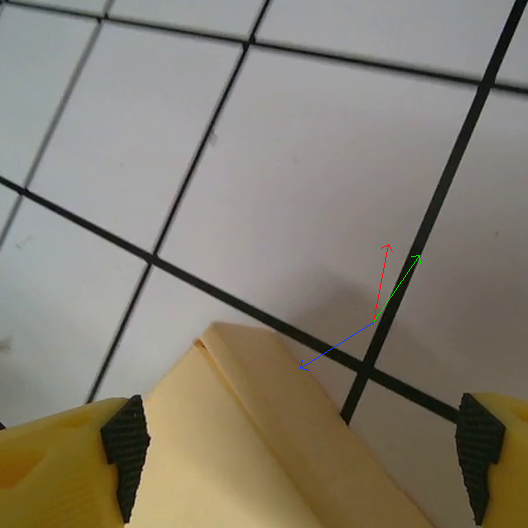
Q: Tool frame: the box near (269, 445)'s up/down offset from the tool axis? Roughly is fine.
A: Down: 2cm.
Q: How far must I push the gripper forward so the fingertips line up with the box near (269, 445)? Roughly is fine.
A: Around 1cm.
